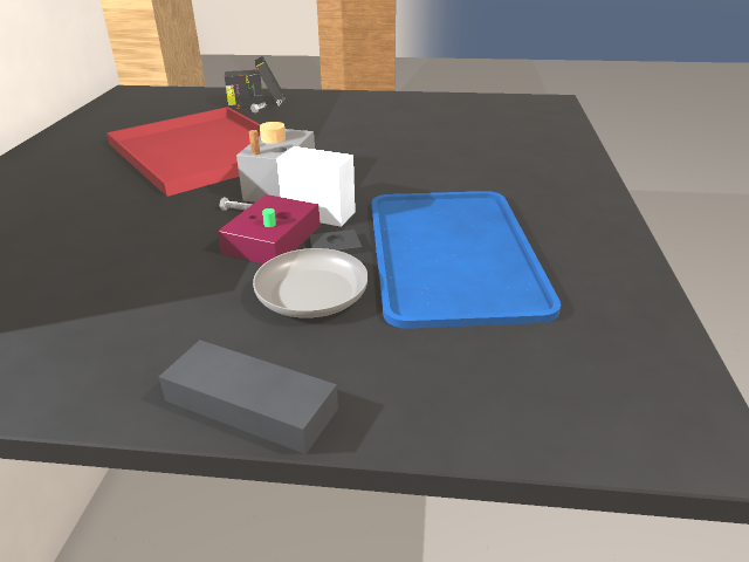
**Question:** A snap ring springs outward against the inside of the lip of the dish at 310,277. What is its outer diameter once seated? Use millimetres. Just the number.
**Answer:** 125

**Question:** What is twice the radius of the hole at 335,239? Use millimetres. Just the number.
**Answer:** 23

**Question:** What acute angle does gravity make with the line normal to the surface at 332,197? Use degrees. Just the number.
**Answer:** 90

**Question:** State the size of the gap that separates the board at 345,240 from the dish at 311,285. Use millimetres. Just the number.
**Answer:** 15

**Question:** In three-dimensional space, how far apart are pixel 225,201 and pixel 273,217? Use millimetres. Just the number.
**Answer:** 148

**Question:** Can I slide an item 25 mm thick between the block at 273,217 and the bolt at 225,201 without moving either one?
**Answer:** No.

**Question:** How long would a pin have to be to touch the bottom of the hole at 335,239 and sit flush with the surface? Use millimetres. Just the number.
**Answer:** 6

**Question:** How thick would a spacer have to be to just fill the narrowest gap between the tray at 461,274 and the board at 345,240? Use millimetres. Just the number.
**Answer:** 18

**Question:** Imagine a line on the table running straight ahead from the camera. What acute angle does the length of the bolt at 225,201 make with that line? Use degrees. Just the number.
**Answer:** 72

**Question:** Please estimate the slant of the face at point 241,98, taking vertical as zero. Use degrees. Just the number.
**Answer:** 0

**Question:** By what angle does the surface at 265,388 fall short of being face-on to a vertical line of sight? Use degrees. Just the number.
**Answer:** 0

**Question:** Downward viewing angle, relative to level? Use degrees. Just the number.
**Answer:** 33

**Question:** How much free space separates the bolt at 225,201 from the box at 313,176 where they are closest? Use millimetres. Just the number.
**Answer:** 33

